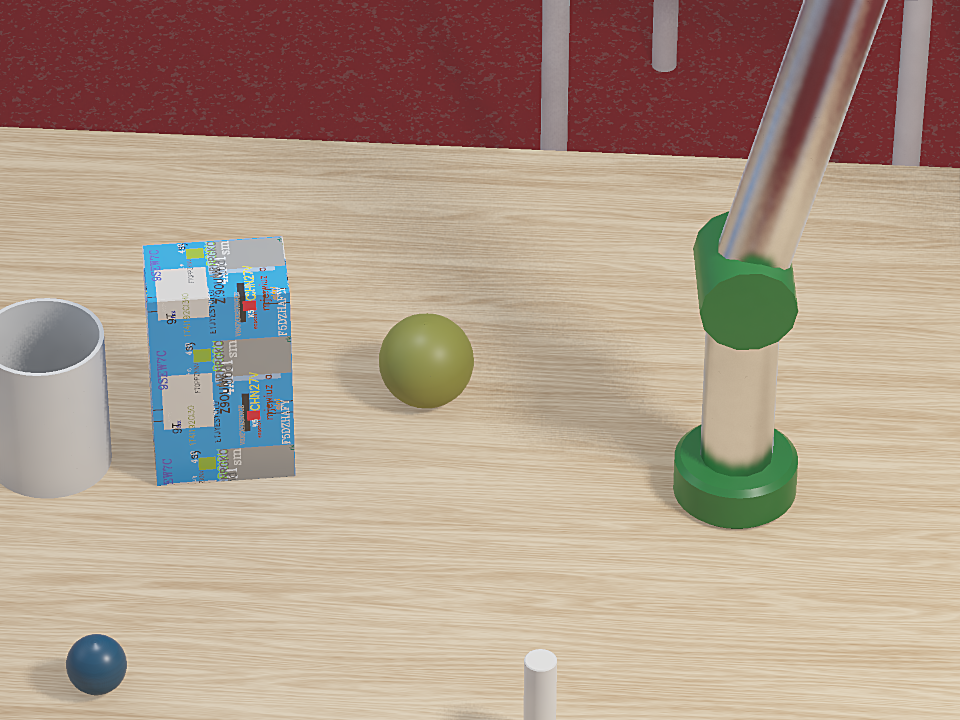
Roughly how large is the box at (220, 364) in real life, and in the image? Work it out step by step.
Physical size: about 17.3 cm
Edge pixels: (214, 241), (227, 480)
Size in pixels = sqrt((227 - 214)^2 + (480 - 241)^2) = 239 px
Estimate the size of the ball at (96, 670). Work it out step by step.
Physical size: about 3.9 cm
Edge pixels: (96, 634), (96, 694)
Size in pixels = 694 - 634 = 60 px
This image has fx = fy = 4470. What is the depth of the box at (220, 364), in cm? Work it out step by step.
Distance = focal length * physical size / size in pixels = 4470 * 17.3 / 239 = 323.6 cm
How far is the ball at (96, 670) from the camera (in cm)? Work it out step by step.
Distance = focal length * physical size / size in pixels = 4470 * 3.9 / 60 = 290.6 cm
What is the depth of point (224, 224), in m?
3.31
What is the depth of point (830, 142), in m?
2.87
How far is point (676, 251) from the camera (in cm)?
328.5
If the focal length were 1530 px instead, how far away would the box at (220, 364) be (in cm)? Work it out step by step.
Distance = focal length * physical size / size in pixels = 1530 * 17.3 / 239 = 110.7 cm
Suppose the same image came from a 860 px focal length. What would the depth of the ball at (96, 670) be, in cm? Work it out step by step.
Distance = focal length * physical size / size in pixels = 860 * 3.9 / 60 = 55.9 cm
